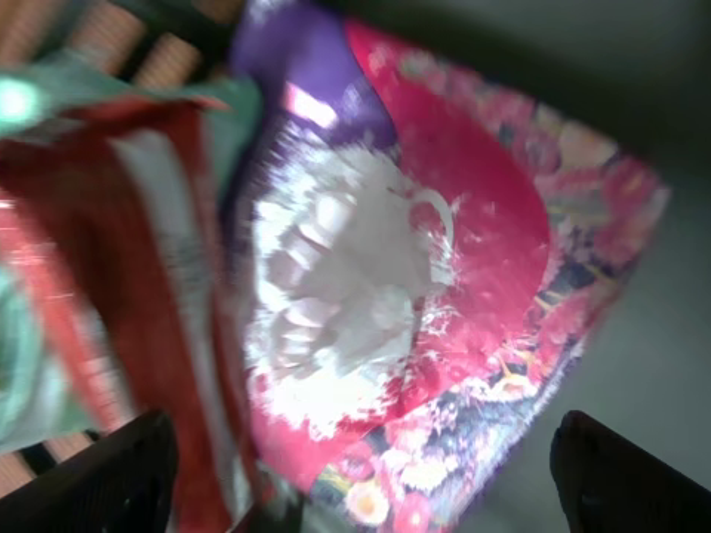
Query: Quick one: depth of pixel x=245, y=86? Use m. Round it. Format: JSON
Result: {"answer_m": 0.13}
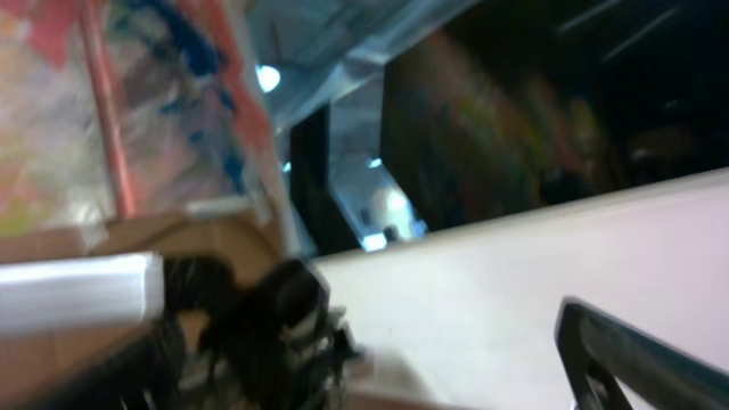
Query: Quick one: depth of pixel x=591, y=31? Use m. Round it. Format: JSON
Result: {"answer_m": 0.65}
